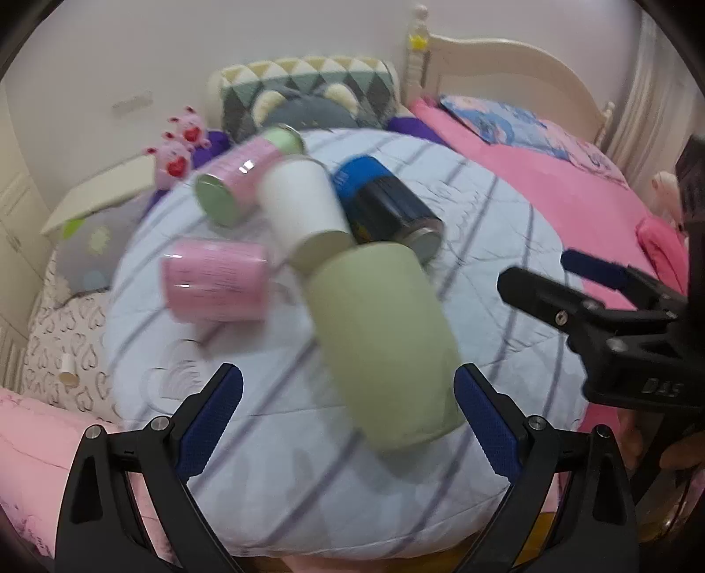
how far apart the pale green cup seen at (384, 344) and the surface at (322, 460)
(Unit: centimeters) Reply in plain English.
It's about 8.4 centimeters.
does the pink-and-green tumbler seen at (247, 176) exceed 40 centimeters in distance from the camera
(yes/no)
no
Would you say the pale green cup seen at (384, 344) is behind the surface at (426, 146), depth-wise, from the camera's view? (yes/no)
no
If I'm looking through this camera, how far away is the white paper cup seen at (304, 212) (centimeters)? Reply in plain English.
19.6 centimeters from the camera.
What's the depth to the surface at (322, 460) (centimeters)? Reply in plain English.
14.1 centimeters, roughly.
